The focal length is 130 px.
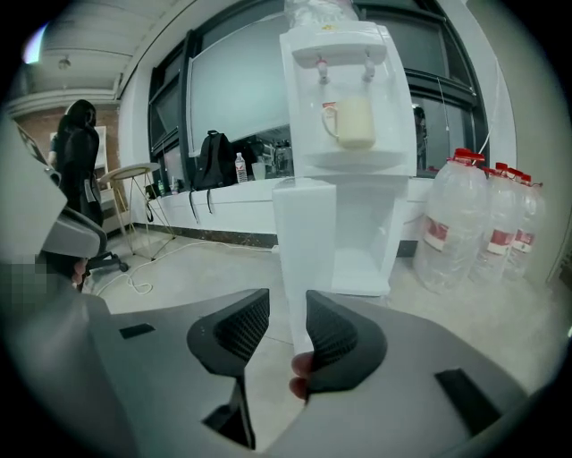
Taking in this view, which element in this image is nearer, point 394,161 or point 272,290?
point 394,161

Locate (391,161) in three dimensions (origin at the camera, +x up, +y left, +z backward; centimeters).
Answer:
(13.4, -22.1, -23.4)

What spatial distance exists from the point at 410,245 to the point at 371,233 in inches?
12.42

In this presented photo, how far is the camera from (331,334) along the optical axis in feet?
0.223

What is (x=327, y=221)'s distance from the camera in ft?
0.317

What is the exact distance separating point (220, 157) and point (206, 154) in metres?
0.178

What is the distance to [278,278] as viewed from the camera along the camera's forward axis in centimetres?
54.1

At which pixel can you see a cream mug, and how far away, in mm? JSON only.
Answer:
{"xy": [352, 121], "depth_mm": 201}

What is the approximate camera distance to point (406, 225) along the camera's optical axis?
0.512 m

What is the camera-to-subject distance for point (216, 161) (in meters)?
0.841

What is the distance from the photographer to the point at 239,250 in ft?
2.610

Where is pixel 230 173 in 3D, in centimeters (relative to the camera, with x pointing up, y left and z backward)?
(37.4, 42.3, -91.8)

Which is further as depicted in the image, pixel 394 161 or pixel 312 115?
pixel 312 115

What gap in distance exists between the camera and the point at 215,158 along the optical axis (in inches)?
33.20

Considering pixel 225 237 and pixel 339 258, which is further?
pixel 225 237

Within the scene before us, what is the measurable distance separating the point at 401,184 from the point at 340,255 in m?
0.348

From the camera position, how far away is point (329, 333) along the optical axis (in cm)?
7.0

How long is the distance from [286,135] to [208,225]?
87.2cm
